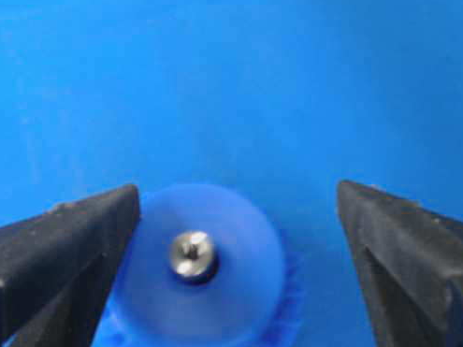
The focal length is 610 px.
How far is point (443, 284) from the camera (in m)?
0.095
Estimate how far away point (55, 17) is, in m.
0.281
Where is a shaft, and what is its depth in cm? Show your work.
Position in the image: (192, 256)
Edge pixels: (194, 231), (194, 282)
Apparent span = 282 - 231 = 51 px
Physical span ≈ 1.4 cm
Distance = focal length × physical span / apparent span = 610 × 1.4 / 51 = 16.7 cm
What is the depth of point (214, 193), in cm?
16.7
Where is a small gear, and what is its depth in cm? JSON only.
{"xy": [197, 275], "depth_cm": 15.4}
